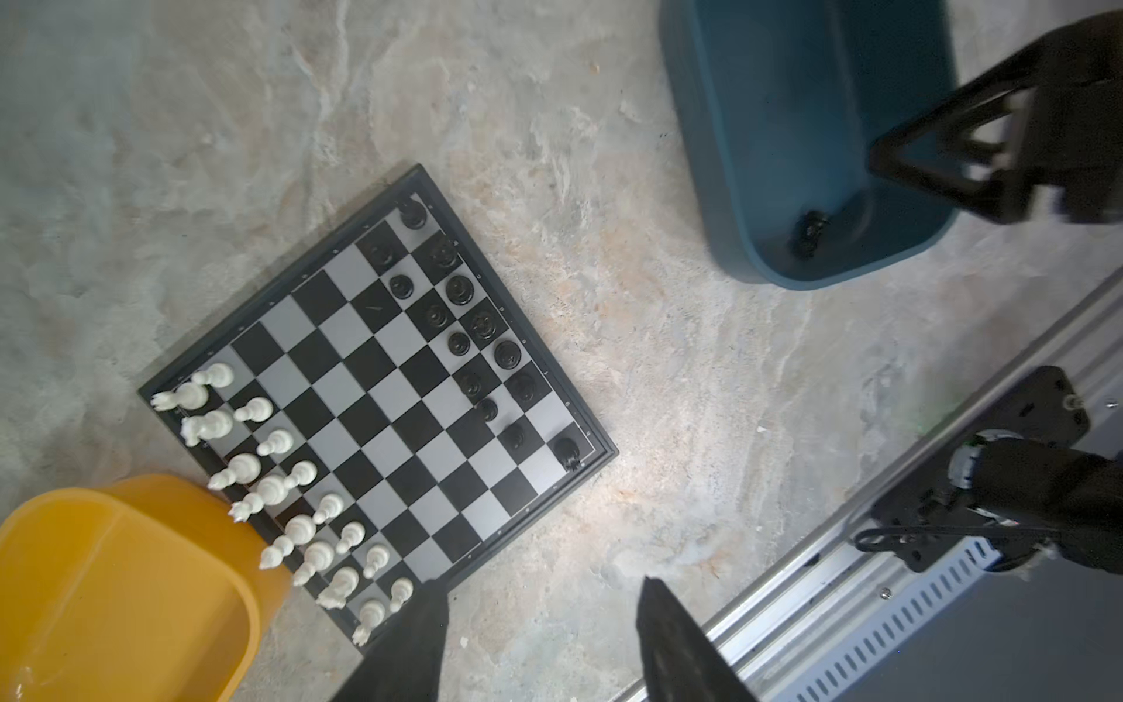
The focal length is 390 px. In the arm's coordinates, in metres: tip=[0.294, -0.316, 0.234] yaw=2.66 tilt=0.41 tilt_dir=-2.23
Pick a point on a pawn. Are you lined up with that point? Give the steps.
Pawn: pixel (216, 376)
Where the gripper would land: (516, 428)
Offset right in the image ≈ -0.210 m
Offset up in the image ≈ 0.038 m
Image right, in the arm's axes = (cos(yaw), sin(yaw)) = (cos(2.66), sin(2.66)) = (-0.886, 0.463)
Image up, in the arm's axes = (-sin(yaw), cos(yaw)) = (-0.463, -0.886)
Move = offset right * image right + offset up * image up = -0.210 * (-0.886, 0.463) + 0.038 * (-0.463, -0.886) = (0.168, -0.131) m
Target = tip + move = (0.294, -0.316) + (0.168, -0.131) = (0.462, -0.447) m
Length of the move = sqrt(0.168^2 + (-0.131)^2) = 0.213 m
Lined up (within 0.02 m)? 0.213 >= 0.02, so no
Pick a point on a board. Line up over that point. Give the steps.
Board: pixel (442, 478)
Where the gripper would land: (516, 428)
Offset right in the image ≈ -0.056 m
Offset up in the image ≈ -0.036 m
Image right, in the arm's axes = (cos(yaw), sin(yaw)) = (cos(2.66), sin(2.66)) = (-0.886, 0.463)
Image up, in the arm's axes = (-sin(yaw), cos(yaw)) = (-0.463, -0.886)
Move = offset right * image right + offset up * image up = -0.056 * (-0.886, 0.463) + (-0.036) * (-0.463, -0.886) = (0.066, 0.006) m
Target = tip + move = (0.294, -0.316) + (0.066, 0.006) = (0.360, -0.310) m
Length of the move = sqrt(0.066^2 + 0.006^2) = 0.066 m
Lined up before moving (within 0.02 m)? 0.066 >= 0.02, so no
